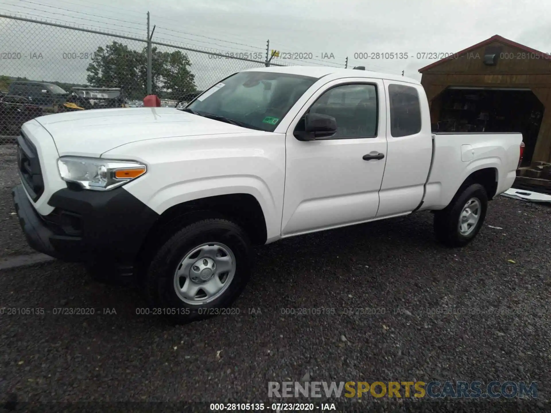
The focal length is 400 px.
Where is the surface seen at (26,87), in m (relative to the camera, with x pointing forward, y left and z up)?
(7.39, 4.66, 2.23)

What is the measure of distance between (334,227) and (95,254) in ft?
6.43

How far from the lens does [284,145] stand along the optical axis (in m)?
2.95

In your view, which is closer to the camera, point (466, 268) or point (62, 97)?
point (466, 268)

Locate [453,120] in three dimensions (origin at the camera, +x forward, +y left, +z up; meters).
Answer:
(11.65, -5.26, 2.53)

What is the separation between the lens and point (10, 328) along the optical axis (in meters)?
2.63

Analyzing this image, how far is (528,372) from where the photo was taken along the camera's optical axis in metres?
2.66

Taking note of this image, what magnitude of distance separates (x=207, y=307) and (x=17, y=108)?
22.2ft

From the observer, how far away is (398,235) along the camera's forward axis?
503 centimetres

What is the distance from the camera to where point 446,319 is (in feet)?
10.5

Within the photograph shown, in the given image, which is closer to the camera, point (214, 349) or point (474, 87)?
point (214, 349)

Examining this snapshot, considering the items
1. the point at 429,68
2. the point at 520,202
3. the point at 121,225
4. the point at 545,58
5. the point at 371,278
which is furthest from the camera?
the point at 429,68

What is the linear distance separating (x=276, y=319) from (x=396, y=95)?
235 cm

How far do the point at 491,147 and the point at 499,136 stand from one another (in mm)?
244

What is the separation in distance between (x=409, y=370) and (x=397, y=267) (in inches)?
62.7

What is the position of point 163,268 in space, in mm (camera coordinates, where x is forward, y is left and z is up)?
(2531, 716, -394)

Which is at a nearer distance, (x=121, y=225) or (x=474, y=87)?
(x=121, y=225)

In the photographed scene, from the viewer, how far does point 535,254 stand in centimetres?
471

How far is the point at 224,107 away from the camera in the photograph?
3.50 meters

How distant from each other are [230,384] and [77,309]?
1.34 metres

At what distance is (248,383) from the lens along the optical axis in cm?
237

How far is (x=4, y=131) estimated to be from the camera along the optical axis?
7.55 meters

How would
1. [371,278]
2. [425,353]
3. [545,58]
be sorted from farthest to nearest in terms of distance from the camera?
[545,58] > [371,278] > [425,353]
